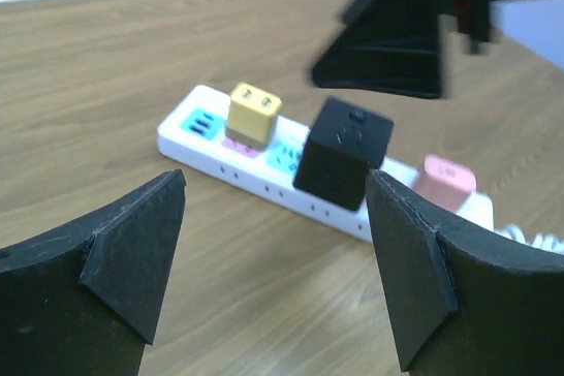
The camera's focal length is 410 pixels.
<question>Looking at the picture, what's the actual width of the black plug, in millimeters? A rough figure will do.</question>
<answer>About 55 mm across.</answer>
<question>What length does the black plug have, in millimeters? A rough figure will do.</question>
<answer>close to 78 mm</answer>
<question>how far away is the black plug located at (345, 151) from the power strip located at (207, 144)
Answer in millimeters. A rough figure will do.</question>
<answer>Just about 124 mm.</answer>
